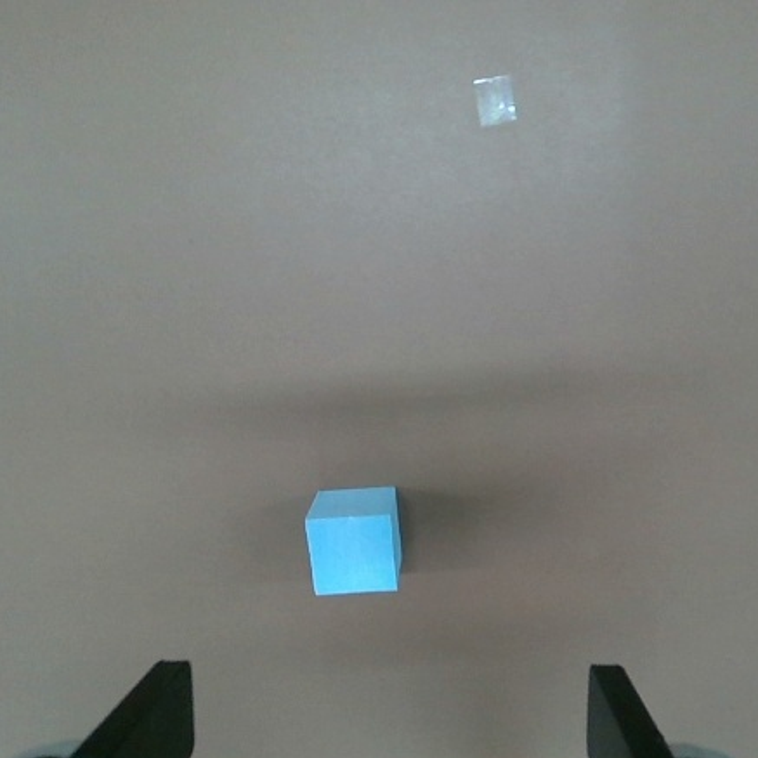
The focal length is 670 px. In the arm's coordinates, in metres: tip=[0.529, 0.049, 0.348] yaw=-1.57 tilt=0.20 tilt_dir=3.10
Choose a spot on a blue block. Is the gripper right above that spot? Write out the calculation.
Blue block: pixel (352, 540)
Going straight down, the gripper lands at: (425, 374)
Gap right in the image ≈ -0.053 m
Gap up in the image ≈ -0.108 m
Image right, in the arm's axes = (cos(yaw), sin(yaw)) = (cos(-1.57), sin(-1.57)) = (0.001, -1.000)
Image up, in the arm's axes = (-sin(yaw), cos(yaw)) = (1.000, 0.001)
Move = gap right · image right + gap up · image up = -0.053 · (0.001, -1.000) + (-0.108) · (1.000, 0.001) = (-0.108, 0.053) m
Target = tip + move = (0.529, 0.049) + (-0.108, 0.053) = (0.421, 0.102) m
Length of the move = √((-0.108)² + 0.053²) = 0.120 m
Lined up (within 0.02 m)? 0.120 ≥ 0.02, so no
